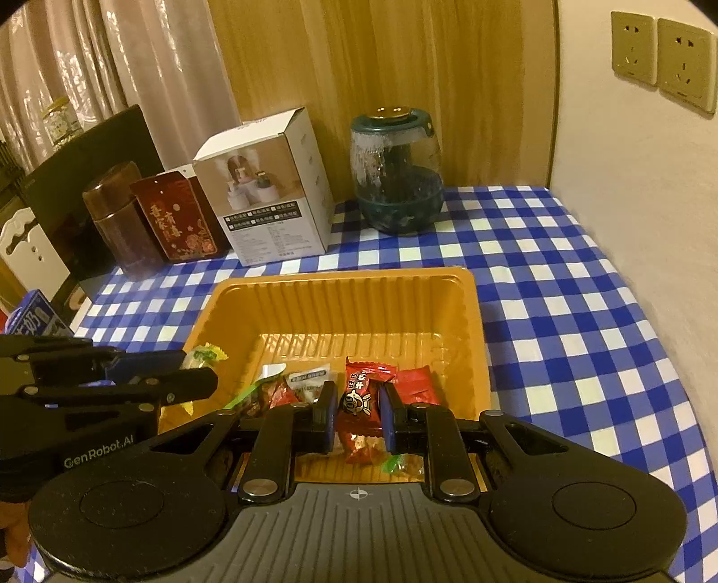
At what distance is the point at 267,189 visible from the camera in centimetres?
38.2

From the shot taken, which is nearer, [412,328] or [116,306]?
[412,328]

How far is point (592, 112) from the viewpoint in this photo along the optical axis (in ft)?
1.034

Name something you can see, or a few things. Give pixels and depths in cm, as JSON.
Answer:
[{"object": "single orange tray", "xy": [341, 287], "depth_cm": 32.5}]

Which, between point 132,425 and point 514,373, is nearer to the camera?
point 132,425

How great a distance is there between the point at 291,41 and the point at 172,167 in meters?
1.268

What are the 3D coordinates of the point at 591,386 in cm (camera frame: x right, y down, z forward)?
(22.2, 7.2, 25.7)

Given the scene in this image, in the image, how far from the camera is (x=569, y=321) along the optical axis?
0.312 meters

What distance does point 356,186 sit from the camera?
431 mm

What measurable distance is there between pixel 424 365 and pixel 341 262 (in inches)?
7.59

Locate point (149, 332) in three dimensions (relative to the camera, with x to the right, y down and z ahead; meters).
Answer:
(-0.295, 0.031, 0.410)

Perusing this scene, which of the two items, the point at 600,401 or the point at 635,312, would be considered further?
the point at 635,312

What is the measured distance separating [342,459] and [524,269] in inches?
11.92

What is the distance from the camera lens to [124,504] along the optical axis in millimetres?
43

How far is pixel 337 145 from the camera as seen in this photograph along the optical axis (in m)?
0.473

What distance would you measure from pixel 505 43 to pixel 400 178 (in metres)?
0.283

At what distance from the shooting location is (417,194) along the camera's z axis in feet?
1.315

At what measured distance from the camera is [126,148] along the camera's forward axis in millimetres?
647
